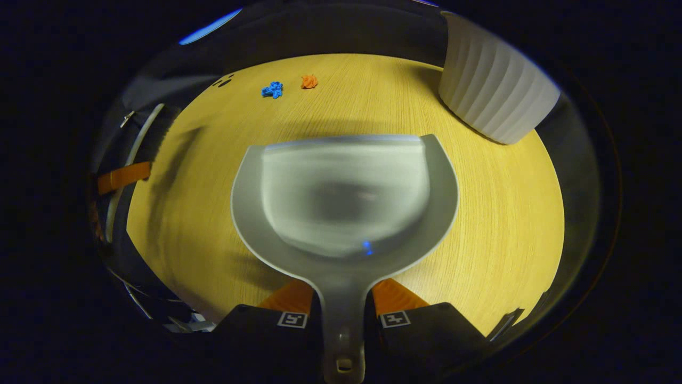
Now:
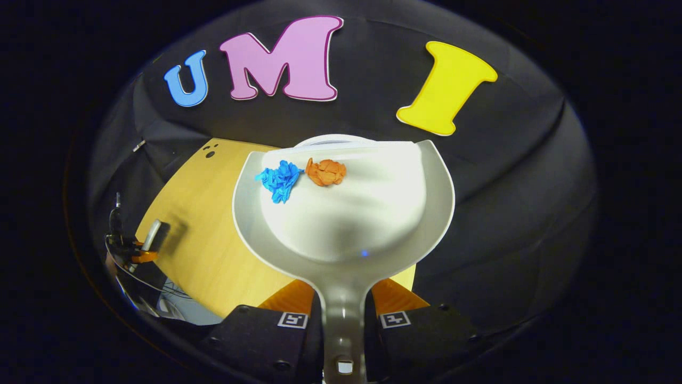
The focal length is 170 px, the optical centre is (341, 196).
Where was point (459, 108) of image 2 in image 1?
out of view
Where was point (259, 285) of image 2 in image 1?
hidden
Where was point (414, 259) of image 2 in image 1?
moved
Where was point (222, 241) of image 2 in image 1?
hidden
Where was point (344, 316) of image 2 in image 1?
on the gripper
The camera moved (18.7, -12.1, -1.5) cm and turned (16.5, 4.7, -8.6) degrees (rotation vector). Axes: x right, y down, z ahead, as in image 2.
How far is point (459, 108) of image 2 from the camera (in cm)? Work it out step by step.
Match in image 1: out of view, so can't triangulate
Depth by eye ≈ 26.5 cm
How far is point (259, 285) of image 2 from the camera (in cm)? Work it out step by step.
Match in image 1: hidden, so can't triangulate
Depth by eye ≈ 31.3 cm
